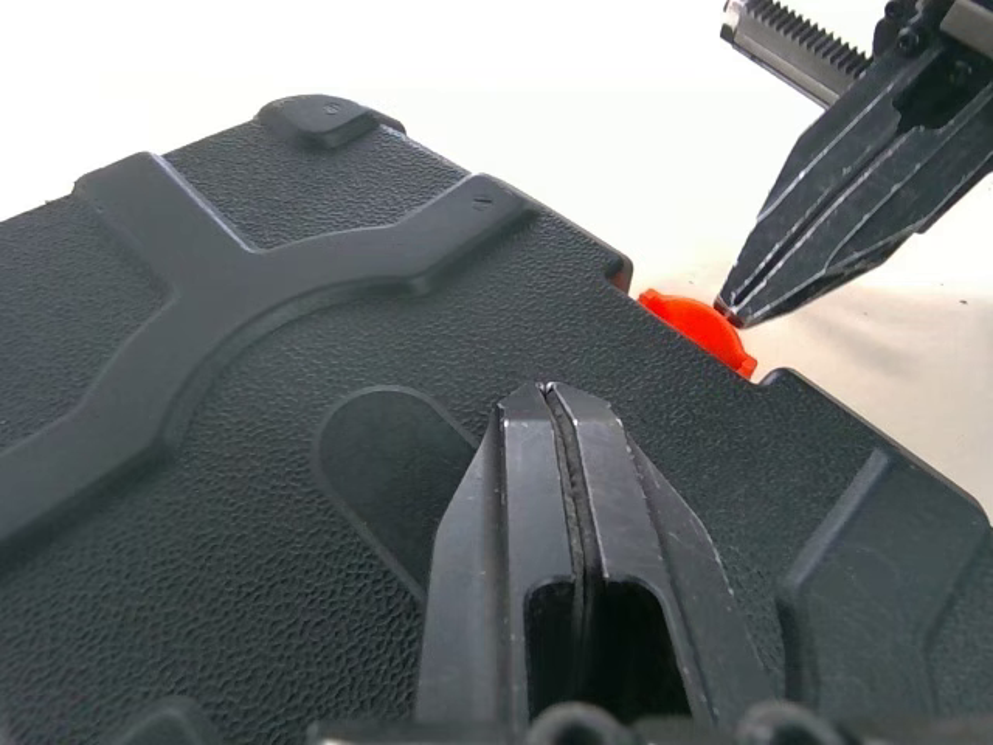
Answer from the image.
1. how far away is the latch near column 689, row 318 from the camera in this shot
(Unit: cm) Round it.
13 centimeters
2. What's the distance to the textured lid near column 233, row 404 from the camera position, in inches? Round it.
4 inches
